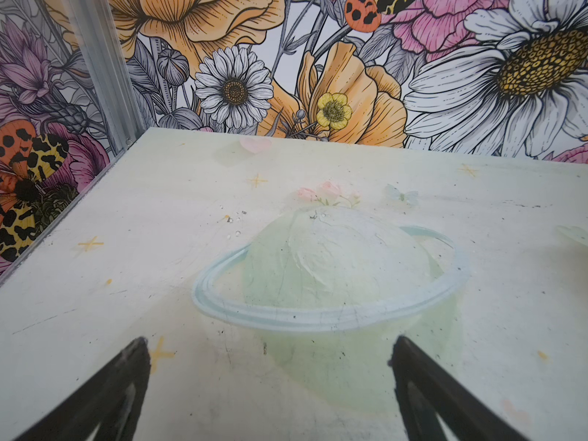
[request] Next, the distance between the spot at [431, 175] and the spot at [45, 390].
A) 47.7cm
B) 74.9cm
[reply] A)
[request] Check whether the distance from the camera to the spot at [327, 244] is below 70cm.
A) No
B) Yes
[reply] B)
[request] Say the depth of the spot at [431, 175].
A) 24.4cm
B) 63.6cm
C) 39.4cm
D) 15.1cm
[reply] C)
